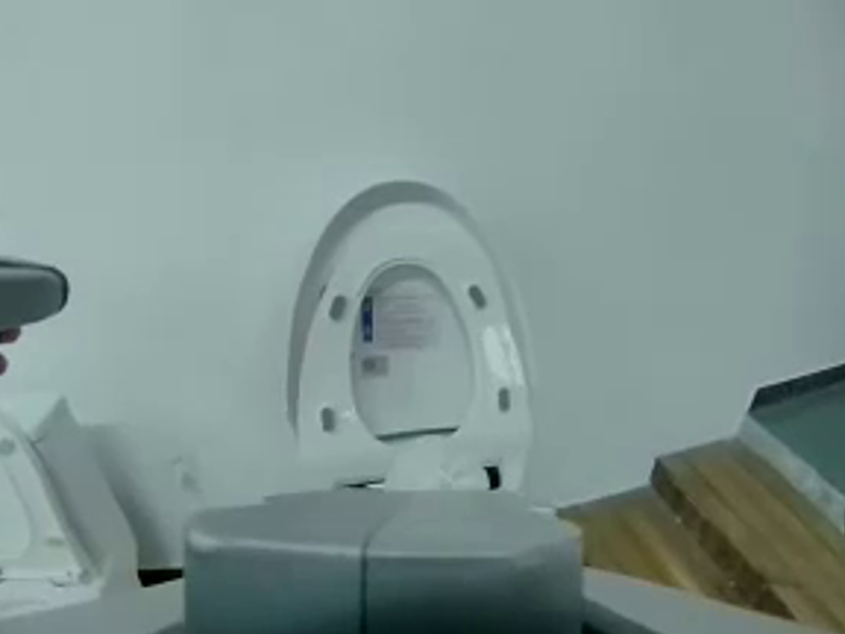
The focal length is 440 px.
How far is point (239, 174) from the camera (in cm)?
70.8
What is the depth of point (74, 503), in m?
0.691
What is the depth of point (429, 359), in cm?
80.0
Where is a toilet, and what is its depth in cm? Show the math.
Location: (406, 371)
Edges: (294, 336), (520, 336)
Size in the image = 520 − 294 = 226 px
Real size ≈ 37.5 cm
Depth = focal length × real size / size in the image = 440 × 37.5 / 226 = 73.0 cm
